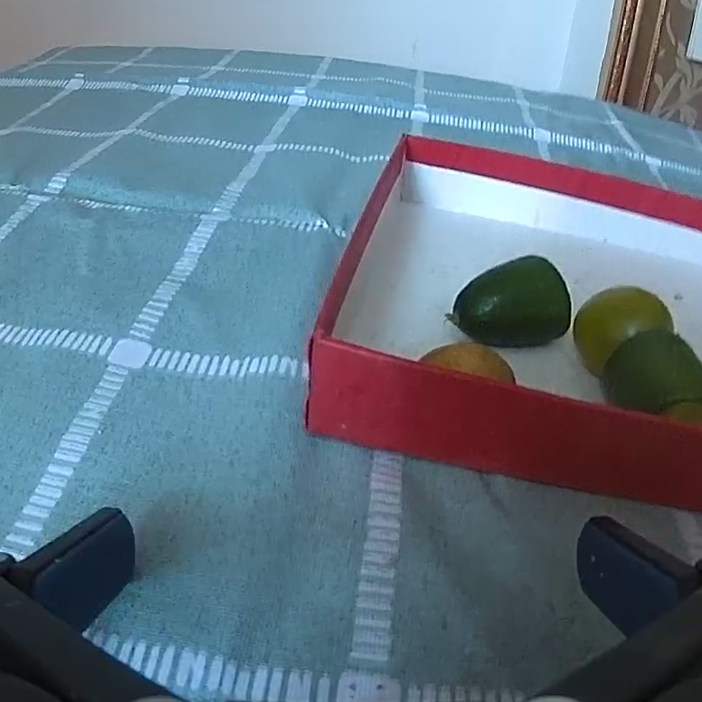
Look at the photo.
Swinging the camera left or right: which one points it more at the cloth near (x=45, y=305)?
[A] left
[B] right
[A] left
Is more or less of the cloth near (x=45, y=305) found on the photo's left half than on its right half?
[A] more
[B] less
[A] more
